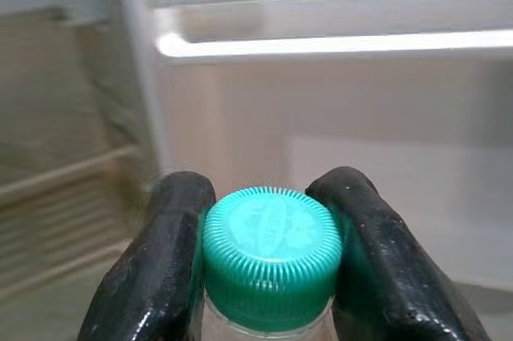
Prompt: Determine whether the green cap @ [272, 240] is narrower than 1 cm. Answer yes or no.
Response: no

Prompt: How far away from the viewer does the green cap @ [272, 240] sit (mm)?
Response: 76 mm

